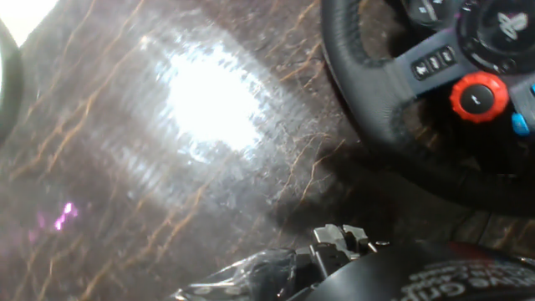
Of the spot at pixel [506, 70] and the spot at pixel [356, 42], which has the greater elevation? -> the spot at pixel [506, 70]
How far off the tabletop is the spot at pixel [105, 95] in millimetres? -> approximately 0 millimeters
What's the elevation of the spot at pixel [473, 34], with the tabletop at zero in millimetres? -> approximately 148 millimeters
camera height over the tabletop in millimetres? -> approximately 406 millimeters
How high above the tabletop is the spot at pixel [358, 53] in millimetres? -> approximately 96 millimeters
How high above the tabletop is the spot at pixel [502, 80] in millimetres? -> approximately 150 millimeters
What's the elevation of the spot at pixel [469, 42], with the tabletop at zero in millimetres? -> approximately 144 millimeters
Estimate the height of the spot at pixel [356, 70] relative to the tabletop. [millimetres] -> approximately 97 millimeters
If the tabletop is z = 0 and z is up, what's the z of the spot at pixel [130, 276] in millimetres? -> approximately 0 millimeters
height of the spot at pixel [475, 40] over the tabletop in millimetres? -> approximately 148 millimeters
